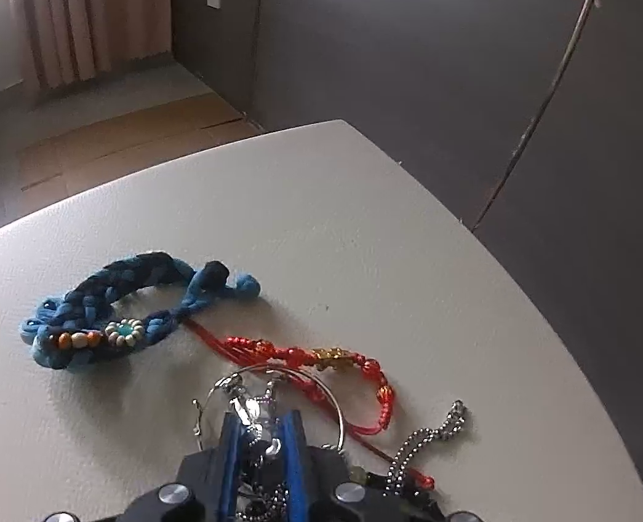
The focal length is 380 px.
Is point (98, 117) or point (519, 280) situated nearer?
point (519, 280)

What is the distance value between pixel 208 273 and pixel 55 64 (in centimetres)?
146.3

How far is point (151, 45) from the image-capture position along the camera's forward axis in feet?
4.09

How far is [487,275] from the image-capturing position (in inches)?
7.28

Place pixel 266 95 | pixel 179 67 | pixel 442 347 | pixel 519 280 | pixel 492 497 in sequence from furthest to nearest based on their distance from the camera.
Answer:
pixel 179 67, pixel 266 95, pixel 519 280, pixel 442 347, pixel 492 497

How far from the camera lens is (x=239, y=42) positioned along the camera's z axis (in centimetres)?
96.9

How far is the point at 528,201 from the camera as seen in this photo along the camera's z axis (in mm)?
500

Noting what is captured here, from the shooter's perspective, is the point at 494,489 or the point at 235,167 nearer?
the point at 494,489

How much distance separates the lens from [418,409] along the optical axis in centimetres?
13.3

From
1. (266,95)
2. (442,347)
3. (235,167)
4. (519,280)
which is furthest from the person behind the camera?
(266,95)

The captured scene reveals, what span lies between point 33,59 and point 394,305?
4.950 feet

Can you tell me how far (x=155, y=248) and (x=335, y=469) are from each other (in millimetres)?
123

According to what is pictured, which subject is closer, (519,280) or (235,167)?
(235,167)

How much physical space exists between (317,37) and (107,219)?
2.425ft

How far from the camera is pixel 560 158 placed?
1.418 ft

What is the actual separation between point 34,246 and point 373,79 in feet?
2.17

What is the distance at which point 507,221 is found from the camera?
0.54m

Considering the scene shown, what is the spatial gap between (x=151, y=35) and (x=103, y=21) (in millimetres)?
224

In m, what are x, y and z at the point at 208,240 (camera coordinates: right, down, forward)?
(-0.051, -0.010, 0.166)

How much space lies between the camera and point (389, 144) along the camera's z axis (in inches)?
27.56

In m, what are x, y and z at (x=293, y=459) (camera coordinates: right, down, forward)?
(-0.006, 0.049, 0.085)

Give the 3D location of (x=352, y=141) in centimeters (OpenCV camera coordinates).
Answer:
(2.2, -7.9, 24.1)

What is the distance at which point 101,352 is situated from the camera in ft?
0.34
